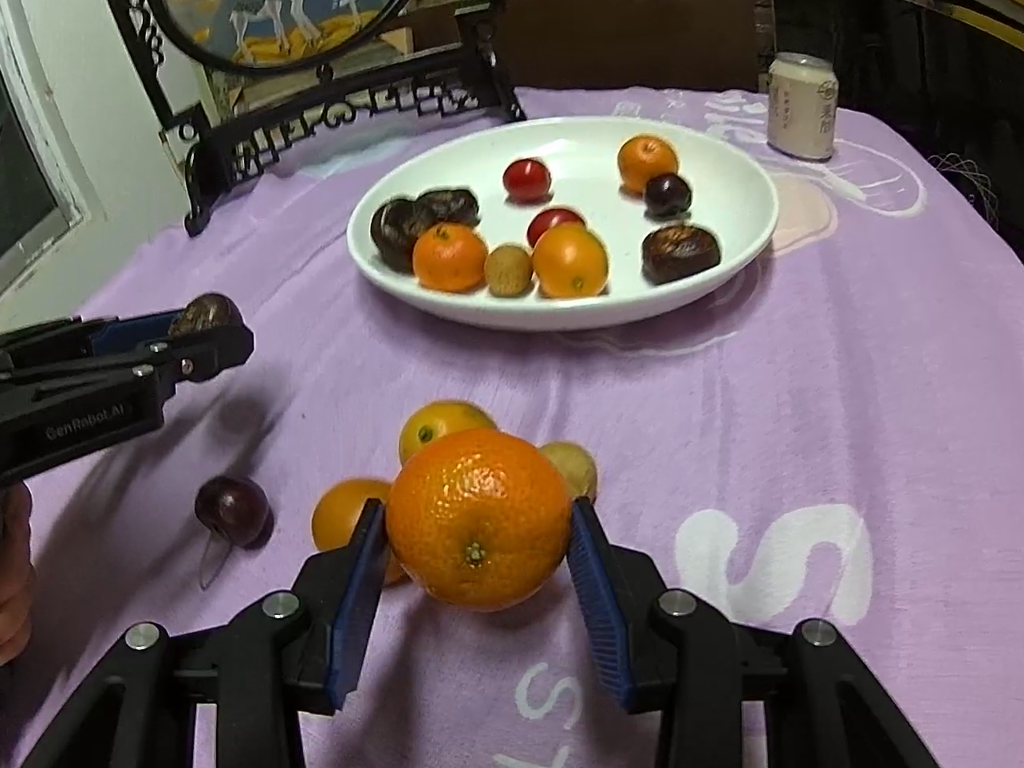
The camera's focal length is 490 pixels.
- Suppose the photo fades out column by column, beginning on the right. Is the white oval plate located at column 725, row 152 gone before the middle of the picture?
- yes
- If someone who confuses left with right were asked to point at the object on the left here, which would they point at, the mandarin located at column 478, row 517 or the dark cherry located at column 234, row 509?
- the mandarin
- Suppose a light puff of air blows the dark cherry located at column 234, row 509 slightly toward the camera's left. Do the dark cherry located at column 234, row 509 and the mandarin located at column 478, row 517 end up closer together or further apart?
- further apart
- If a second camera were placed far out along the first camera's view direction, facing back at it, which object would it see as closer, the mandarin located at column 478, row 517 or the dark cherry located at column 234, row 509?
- the dark cherry
